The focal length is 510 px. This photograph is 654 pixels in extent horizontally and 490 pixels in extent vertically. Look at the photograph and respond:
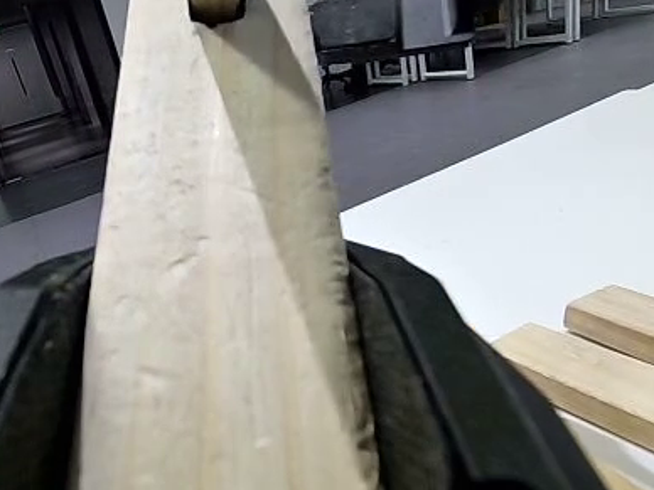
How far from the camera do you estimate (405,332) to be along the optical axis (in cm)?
6.9

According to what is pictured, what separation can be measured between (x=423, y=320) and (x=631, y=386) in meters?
0.25

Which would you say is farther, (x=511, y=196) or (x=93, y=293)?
(x=511, y=196)

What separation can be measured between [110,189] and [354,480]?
0.192ft

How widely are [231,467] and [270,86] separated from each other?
0.207 ft

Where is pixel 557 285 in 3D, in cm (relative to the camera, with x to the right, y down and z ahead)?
(16.1, 2.9, 39.5)

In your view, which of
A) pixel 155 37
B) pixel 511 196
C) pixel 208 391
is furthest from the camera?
pixel 511 196

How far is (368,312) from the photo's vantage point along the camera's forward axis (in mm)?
79

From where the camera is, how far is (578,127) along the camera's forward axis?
2.324ft

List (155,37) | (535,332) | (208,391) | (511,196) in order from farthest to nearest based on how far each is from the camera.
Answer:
(511,196), (535,332), (155,37), (208,391)

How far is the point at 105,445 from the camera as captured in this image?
0.07m

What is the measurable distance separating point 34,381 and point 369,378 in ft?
0.15

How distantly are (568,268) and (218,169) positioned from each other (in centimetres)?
38.3

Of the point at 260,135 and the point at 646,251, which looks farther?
the point at 646,251

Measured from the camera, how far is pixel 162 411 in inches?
2.66

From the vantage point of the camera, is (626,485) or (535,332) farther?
(535,332)

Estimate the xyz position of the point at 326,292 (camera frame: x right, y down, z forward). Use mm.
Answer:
(0, 7, 79)

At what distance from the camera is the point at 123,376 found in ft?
0.23

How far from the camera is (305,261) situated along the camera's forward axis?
0.08 metres

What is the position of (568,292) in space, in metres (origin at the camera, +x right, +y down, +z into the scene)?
(0.164, 0.032, 0.383)

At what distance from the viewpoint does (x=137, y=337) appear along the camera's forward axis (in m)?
0.07

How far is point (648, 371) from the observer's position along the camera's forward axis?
28.0cm

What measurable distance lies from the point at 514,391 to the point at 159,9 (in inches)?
3.48
